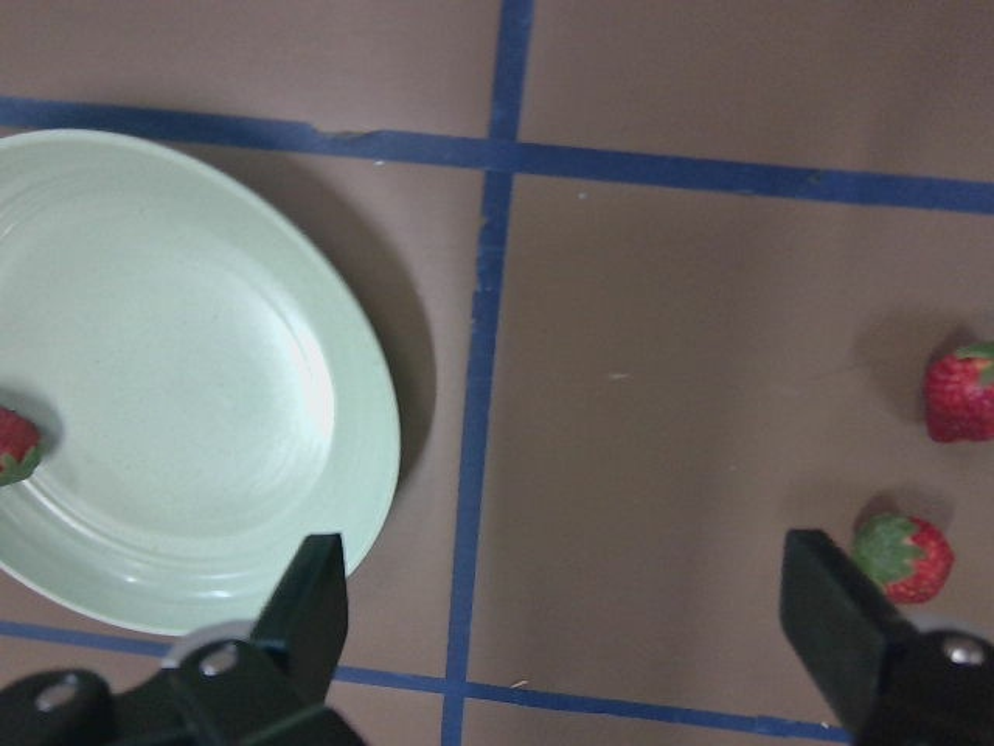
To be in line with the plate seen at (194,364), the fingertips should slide 12.7 centimetres left.
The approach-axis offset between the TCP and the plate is 10.7 centimetres.
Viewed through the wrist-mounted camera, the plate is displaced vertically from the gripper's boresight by 1.9 centimetres up.
